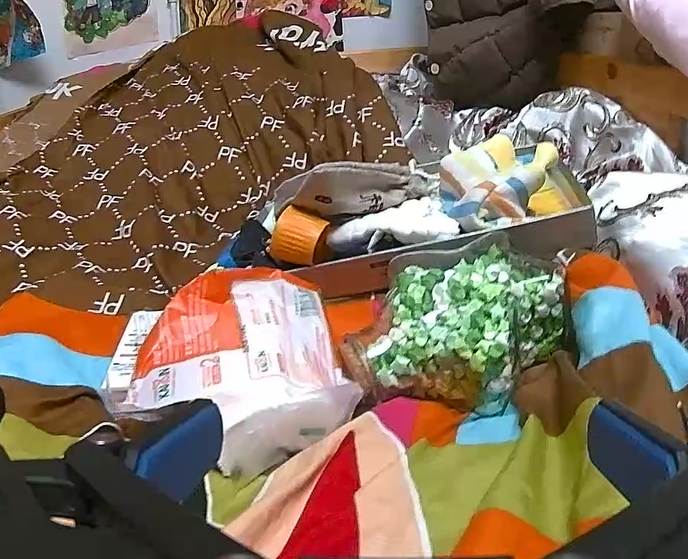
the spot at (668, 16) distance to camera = 77.1 cm
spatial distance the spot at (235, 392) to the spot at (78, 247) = 60.9 cm
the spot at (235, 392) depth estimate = 51.2 cm
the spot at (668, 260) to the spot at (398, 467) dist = 37.7 cm
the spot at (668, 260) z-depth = 55.2 cm
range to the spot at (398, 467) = 46.3 cm
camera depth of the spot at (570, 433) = 44.4 cm
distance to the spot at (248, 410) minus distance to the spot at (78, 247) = -45.6 cm
